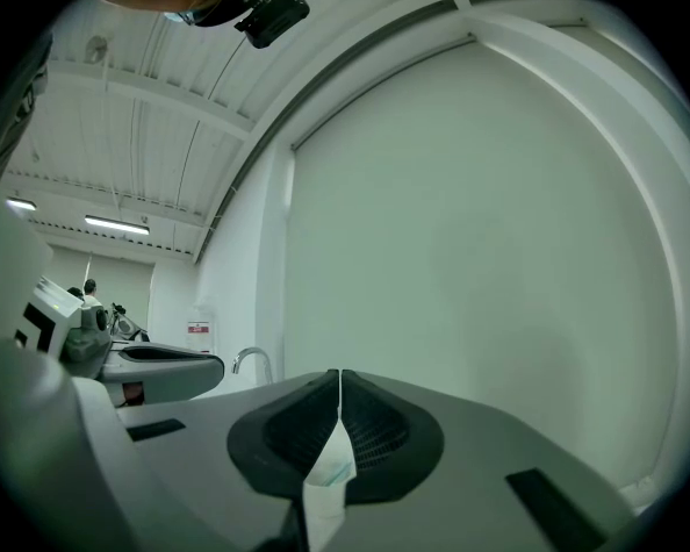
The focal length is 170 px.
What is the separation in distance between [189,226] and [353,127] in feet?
9.669

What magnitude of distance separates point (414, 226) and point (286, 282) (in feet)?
2.366

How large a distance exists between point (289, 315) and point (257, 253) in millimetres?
390

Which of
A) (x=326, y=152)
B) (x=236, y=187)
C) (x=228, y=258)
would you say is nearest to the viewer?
(x=326, y=152)

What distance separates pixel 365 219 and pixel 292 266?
1.614 ft

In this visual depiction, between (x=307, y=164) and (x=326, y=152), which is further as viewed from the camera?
(x=307, y=164)

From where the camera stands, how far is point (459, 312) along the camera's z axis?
42.0 centimetres

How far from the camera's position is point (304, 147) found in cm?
121.7

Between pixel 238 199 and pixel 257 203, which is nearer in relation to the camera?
pixel 257 203

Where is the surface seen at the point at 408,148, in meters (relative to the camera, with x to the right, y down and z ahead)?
(0.264, -0.529, 0.621)

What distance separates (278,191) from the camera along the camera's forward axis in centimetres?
110.6

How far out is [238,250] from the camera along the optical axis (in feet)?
3.926

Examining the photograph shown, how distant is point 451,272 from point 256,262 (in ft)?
3.001

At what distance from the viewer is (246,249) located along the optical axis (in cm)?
105.7

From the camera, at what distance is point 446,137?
52.1cm

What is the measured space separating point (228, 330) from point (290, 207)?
996 mm

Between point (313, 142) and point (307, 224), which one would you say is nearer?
point (307, 224)

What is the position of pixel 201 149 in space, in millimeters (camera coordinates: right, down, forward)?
(-1525, -1393, 1331)

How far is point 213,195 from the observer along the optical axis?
2.014 meters

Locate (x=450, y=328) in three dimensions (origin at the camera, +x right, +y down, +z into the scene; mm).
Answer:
(285, 139, 425)

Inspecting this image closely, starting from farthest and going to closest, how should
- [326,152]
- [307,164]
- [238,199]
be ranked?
[238,199] > [307,164] > [326,152]

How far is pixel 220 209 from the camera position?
213.6cm

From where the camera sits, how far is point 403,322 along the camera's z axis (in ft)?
1.675
